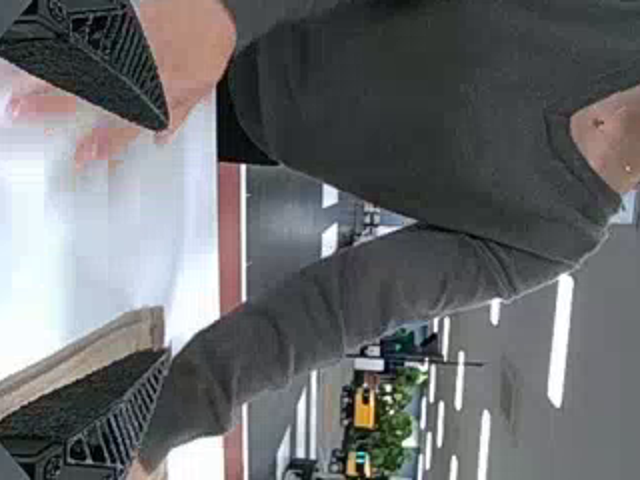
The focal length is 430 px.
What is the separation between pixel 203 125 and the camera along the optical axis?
53.4 centimetres

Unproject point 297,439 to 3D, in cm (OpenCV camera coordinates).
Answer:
(-27.4, 241.5, 526.2)

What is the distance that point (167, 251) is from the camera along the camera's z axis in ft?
1.527

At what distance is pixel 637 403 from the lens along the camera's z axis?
9.039 ft

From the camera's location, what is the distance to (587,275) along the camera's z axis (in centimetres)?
353.6

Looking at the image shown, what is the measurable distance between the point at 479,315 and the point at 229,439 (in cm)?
551.6

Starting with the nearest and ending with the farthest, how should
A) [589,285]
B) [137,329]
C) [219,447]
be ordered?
[137,329]
[219,447]
[589,285]

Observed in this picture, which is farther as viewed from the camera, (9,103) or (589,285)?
(589,285)

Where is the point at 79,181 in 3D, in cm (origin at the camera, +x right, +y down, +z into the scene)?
(-18.1, -4.4, 33.2)

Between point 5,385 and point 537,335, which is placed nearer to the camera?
point 5,385

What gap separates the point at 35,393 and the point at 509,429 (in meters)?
6.232

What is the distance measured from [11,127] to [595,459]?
421.6 centimetres

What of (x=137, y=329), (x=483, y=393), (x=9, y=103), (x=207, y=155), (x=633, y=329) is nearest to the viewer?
(x=9, y=103)

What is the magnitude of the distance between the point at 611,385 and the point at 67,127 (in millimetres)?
3792

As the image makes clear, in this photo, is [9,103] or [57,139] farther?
[57,139]

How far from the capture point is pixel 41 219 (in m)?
0.298

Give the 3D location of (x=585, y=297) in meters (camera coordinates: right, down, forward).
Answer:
(2.247, 0.484, 3.549)

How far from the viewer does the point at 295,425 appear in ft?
16.919

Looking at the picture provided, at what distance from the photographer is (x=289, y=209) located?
4510mm

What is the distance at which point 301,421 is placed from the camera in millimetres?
5492

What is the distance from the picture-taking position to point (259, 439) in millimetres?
3738

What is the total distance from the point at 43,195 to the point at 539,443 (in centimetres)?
529.1

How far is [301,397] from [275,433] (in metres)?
1.196
